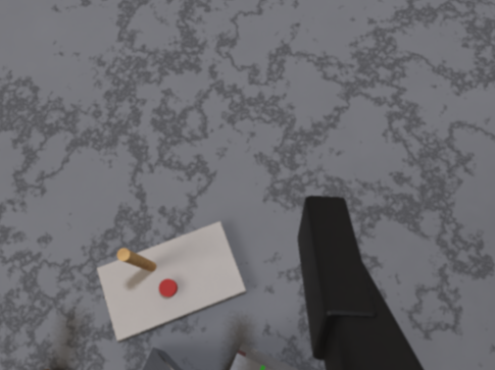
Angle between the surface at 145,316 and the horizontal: 0°
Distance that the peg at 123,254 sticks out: 6.1 cm
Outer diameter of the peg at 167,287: 1.0 cm
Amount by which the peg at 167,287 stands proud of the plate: 0.6 cm
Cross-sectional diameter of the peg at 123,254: 0.6 cm
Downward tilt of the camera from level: 75°
